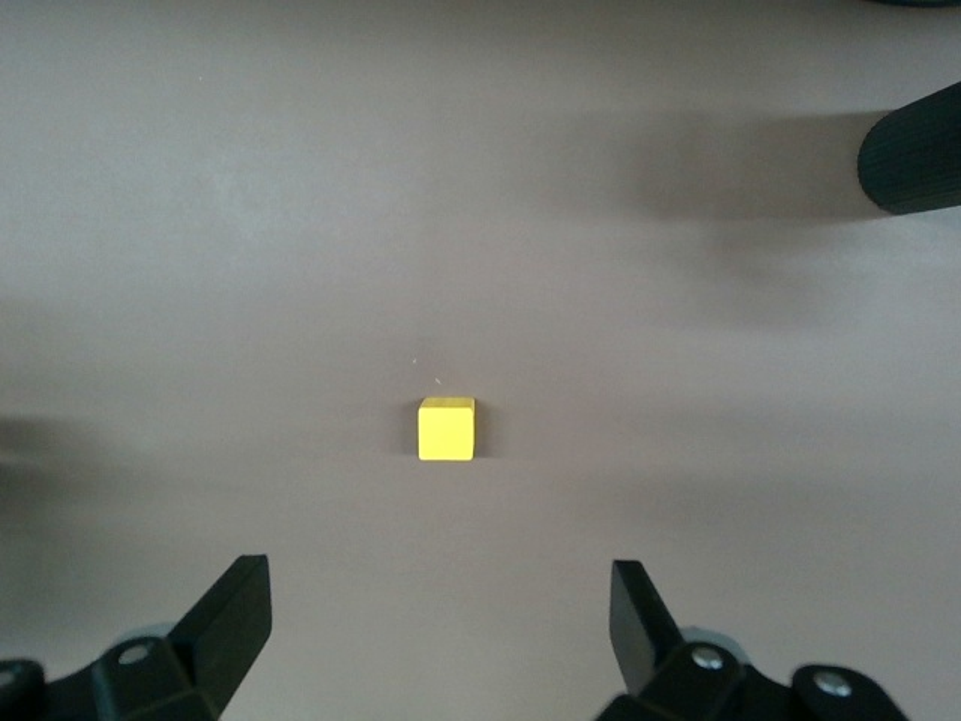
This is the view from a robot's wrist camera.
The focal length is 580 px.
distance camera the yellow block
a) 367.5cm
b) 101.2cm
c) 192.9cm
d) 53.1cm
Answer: d
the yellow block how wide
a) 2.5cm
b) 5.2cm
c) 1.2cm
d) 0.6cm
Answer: b
